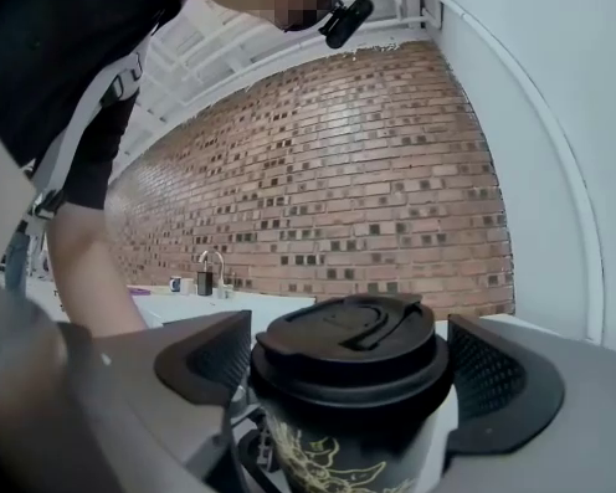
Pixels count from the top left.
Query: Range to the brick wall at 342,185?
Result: 81.3 cm.
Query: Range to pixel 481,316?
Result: 51.7 cm.
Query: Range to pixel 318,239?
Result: 83.5 cm.
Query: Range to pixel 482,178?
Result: 54.2 cm.
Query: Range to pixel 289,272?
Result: 88.0 cm.
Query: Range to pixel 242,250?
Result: 102.0 cm.
